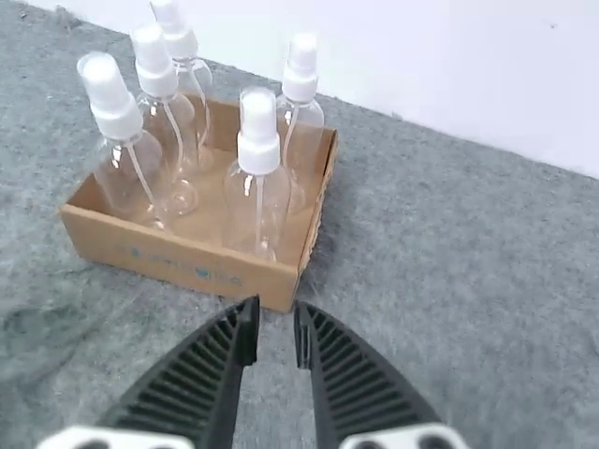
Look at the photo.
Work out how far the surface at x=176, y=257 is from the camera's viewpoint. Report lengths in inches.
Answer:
~10in
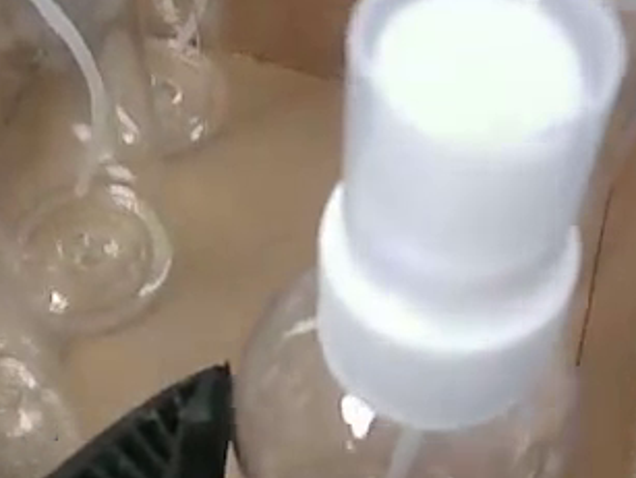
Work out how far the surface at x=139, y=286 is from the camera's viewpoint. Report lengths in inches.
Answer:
~10in
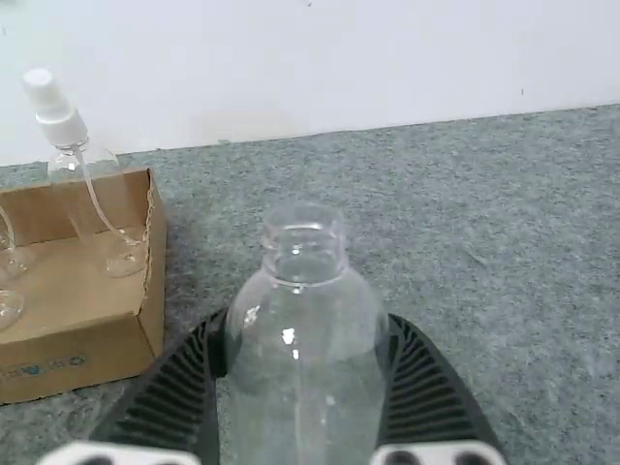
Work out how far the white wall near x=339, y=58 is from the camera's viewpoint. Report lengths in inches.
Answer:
~20in
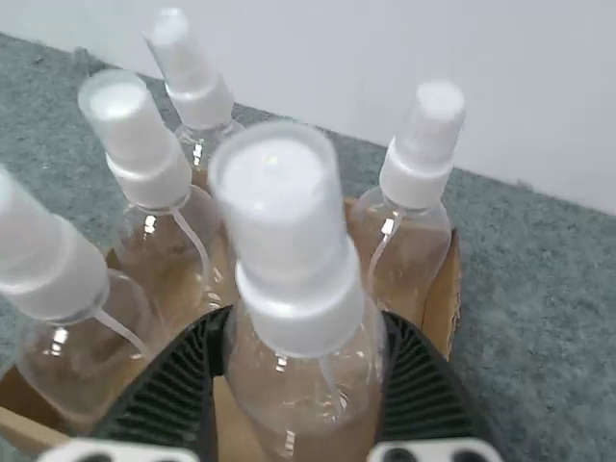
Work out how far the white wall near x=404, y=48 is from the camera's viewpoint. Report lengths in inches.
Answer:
~14in
